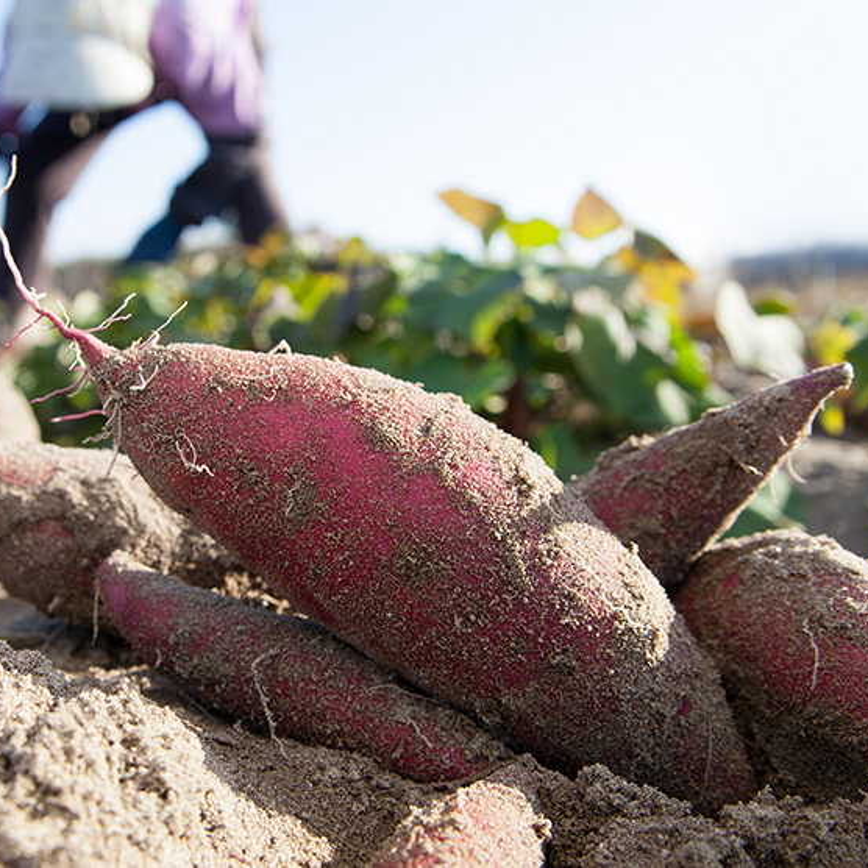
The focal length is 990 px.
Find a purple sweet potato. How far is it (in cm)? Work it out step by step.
Pixel: (428, 551)
Edges: (63, 327), (747, 762)
Span in pixels = sqrt((747 - 63)^2 + (762 - 327)^2) = 811 px
Real span ≈ 18.0 cm
Depth = focal length * real span / span in pixels = 990 * 18.0 / 811 = 22.0 cm
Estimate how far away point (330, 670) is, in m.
0.234
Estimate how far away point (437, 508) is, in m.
0.214
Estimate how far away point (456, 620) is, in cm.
21.5
